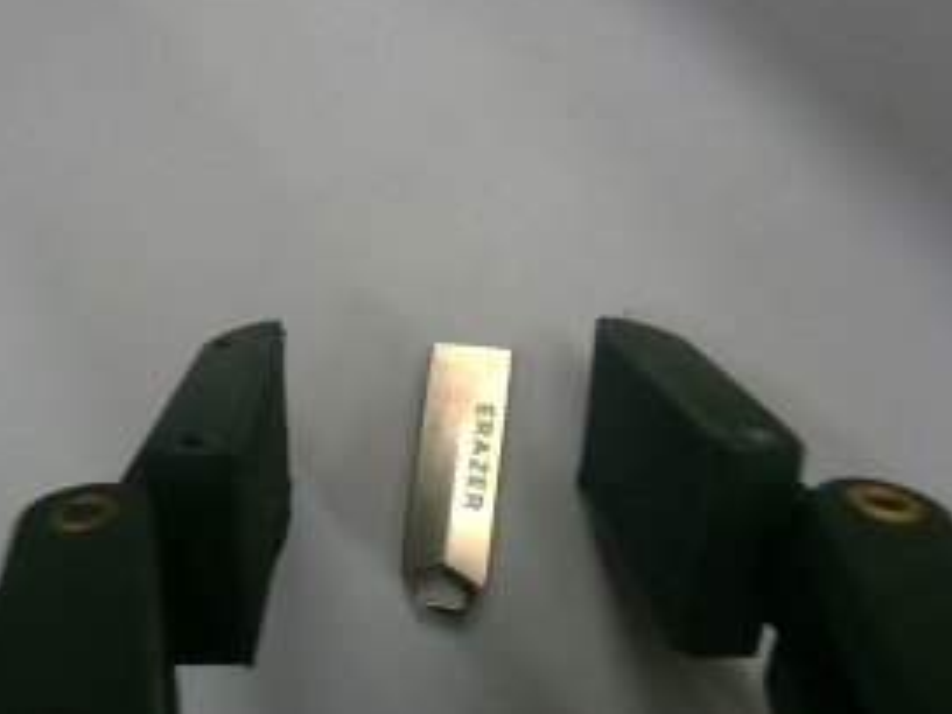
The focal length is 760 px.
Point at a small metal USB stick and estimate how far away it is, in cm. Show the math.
Pixel: (456, 484)
Opposite edges: (440, 610), (473, 346)
Span in the image = sqrt((473 - 440)**2 + (610 - 346)**2) = 266 px
Physical span ~ 3.8 cm
Distance from the camera = focal length * physical span / span in the image = 760 * 3.8 / 266 = 10.9 cm
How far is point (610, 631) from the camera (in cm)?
9.9
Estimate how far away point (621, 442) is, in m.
0.09
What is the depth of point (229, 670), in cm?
10.7
